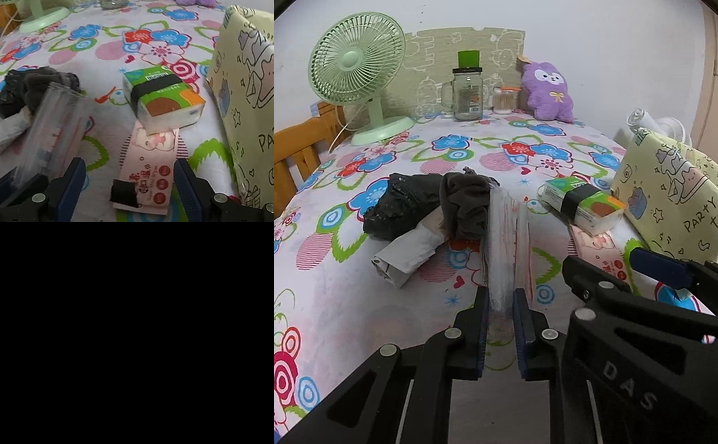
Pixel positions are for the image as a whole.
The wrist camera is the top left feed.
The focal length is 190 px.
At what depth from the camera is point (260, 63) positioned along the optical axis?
0.276 feet

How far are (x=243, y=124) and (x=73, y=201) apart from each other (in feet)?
0.38

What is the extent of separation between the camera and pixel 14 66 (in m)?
0.29

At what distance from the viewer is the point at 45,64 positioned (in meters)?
0.27

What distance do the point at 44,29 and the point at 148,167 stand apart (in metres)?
0.46

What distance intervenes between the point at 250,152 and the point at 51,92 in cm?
15.6

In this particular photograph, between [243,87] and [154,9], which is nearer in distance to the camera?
[243,87]

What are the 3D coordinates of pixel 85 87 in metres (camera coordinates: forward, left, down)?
(0.218, 0.062, -0.029)

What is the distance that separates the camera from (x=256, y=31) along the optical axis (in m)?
0.09

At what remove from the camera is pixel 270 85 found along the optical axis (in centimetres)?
7.7

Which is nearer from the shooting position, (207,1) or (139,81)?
(139,81)

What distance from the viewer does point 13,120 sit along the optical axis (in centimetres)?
16.8

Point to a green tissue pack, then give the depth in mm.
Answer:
(162,98), 151 mm

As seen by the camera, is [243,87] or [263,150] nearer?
[263,150]

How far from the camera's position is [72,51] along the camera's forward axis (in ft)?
0.95

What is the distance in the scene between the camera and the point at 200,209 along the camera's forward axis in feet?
0.21

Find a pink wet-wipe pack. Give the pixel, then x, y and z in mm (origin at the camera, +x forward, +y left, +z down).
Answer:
(148, 167), at (132, -9, 42)

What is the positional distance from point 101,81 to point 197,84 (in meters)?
0.12

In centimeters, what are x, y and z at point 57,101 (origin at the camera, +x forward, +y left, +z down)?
(14.3, 6.6, -0.8)
